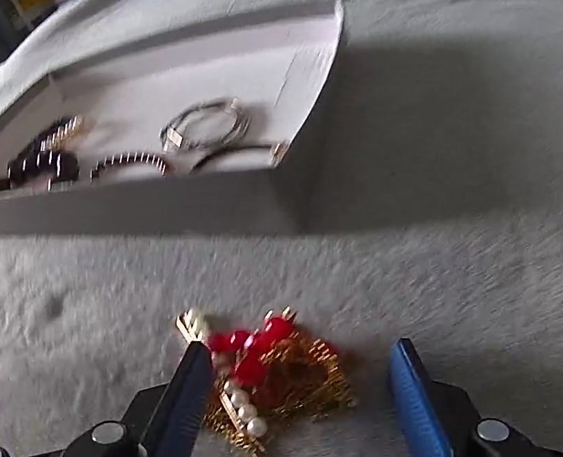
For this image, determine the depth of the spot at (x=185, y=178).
0.157 meters.
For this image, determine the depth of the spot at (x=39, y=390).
0.144 meters.
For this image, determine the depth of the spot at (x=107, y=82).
0.352 meters.
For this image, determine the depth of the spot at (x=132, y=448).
0.071 meters.
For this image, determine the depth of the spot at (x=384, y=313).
0.135 meters.
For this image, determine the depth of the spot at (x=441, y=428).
0.073 meters.
